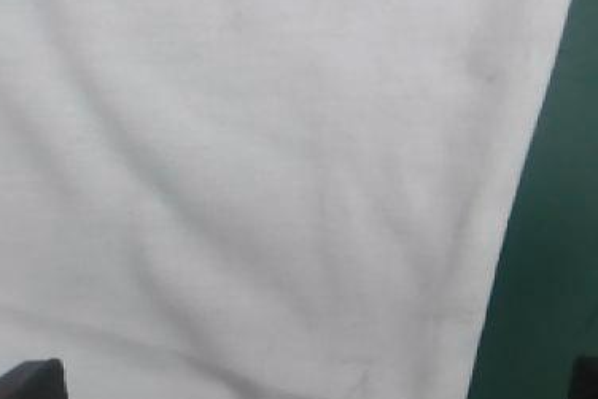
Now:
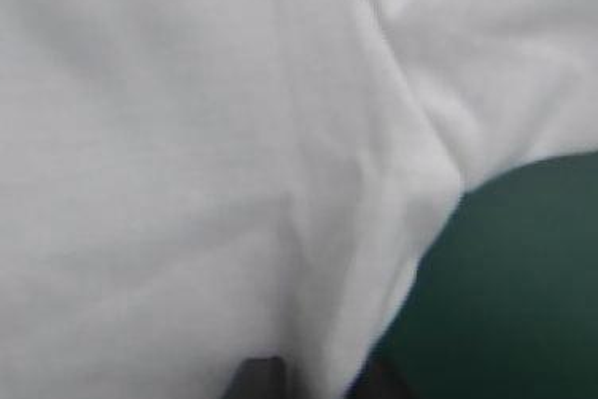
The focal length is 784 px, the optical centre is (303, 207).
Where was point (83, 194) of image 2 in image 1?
out of view
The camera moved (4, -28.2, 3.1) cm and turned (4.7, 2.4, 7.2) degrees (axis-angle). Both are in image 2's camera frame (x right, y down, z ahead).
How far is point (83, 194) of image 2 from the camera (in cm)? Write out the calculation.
Match in image 1: out of view, so can't triangulate
Depth ≈ 12.6 cm
